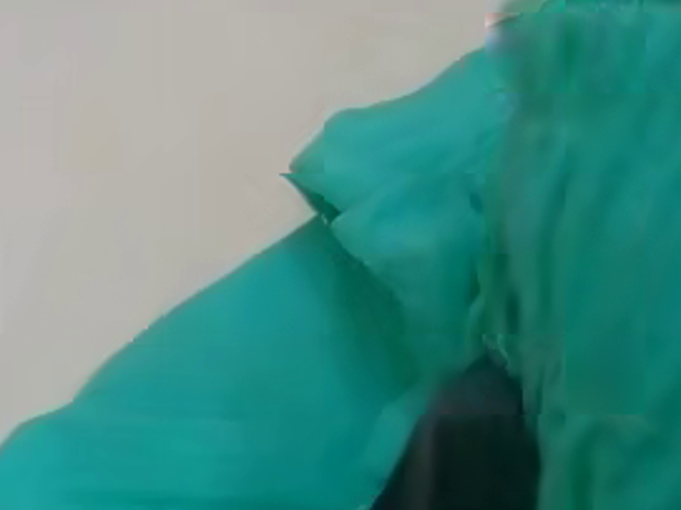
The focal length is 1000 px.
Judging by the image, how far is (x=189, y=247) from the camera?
0.716 ft

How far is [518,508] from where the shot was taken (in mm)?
62

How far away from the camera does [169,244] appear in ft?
0.727

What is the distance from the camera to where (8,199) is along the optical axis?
9.83 inches

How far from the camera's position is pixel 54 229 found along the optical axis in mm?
238

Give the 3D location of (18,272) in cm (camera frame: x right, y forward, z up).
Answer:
(-7.0, 23.1, -0.4)

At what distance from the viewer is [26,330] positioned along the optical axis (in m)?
0.217

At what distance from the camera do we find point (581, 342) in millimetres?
62

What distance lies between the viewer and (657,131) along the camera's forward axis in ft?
0.208

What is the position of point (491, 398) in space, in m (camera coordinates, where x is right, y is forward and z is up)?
(0.011, 0.068, -0.010)

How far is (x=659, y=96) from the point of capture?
0.064 m
